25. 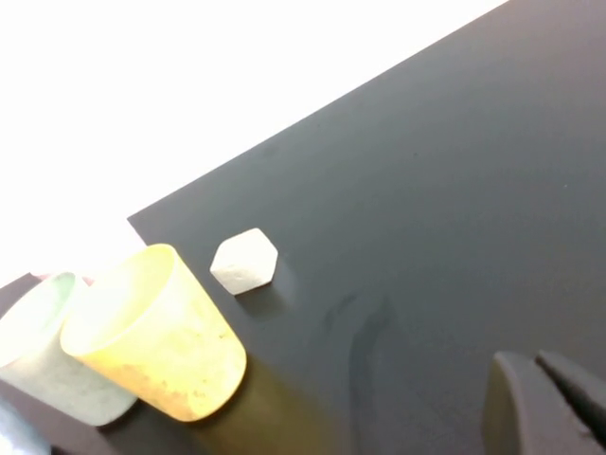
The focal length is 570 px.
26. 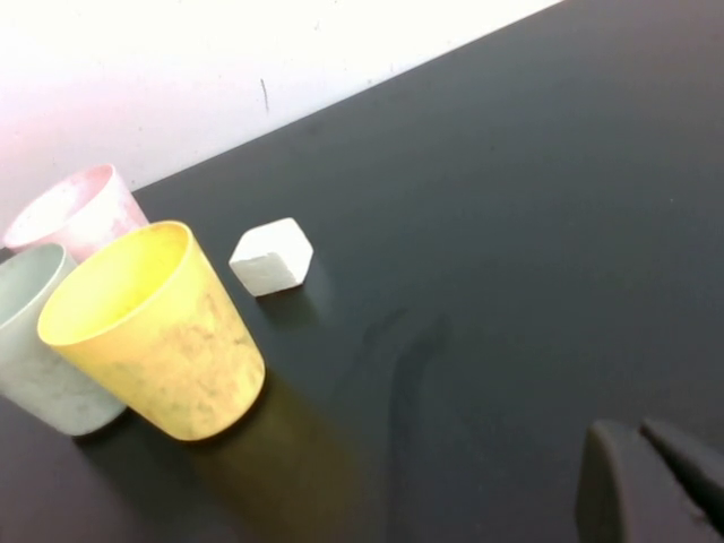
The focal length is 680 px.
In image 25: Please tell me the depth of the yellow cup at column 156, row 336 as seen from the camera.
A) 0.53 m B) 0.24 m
B
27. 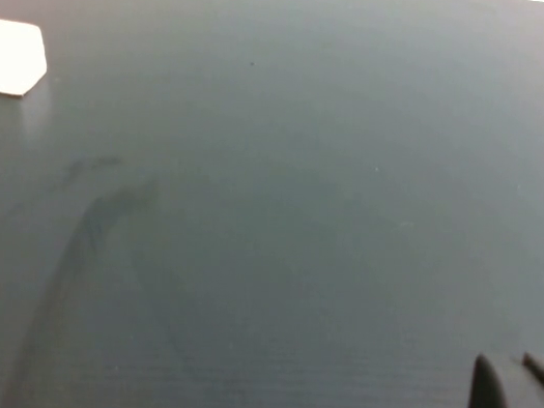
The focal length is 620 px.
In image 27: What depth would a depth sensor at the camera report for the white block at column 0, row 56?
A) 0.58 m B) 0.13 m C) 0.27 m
C
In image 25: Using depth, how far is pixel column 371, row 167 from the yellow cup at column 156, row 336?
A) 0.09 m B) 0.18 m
B
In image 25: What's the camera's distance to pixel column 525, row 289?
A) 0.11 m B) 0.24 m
B
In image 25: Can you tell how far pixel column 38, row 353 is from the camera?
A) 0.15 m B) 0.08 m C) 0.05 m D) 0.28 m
D
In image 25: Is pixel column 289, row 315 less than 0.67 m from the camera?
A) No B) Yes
B
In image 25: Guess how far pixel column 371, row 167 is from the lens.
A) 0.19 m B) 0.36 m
B
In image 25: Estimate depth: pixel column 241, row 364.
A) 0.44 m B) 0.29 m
B
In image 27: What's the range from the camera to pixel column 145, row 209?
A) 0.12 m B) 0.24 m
B
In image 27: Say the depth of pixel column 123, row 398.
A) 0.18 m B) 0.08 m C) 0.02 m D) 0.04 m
A
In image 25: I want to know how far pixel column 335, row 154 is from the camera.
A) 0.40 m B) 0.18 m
A
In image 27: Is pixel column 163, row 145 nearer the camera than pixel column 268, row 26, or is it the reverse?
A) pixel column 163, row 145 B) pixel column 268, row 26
A
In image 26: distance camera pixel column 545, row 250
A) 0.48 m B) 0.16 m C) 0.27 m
C
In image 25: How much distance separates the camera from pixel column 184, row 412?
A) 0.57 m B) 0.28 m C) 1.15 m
B
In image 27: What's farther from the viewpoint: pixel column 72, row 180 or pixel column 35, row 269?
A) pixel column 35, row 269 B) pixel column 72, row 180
B
